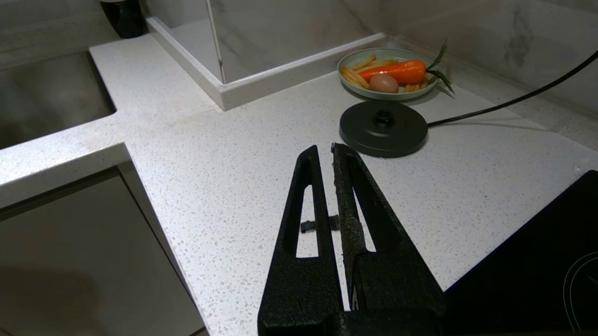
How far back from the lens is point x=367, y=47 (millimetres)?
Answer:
roughly 750 millimeters
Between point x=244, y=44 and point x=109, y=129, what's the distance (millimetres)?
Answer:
roughly 284 millimeters
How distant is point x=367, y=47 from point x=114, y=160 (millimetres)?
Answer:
roughly 567 millimeters
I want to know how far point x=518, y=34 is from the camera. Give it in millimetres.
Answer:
roughly 539 millimeters
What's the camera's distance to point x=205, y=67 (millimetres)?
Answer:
roughly 655 millimeters
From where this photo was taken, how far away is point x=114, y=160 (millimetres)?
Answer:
roughly 579 millimeters
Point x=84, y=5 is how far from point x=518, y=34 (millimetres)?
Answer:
roughly 1052 millimeters
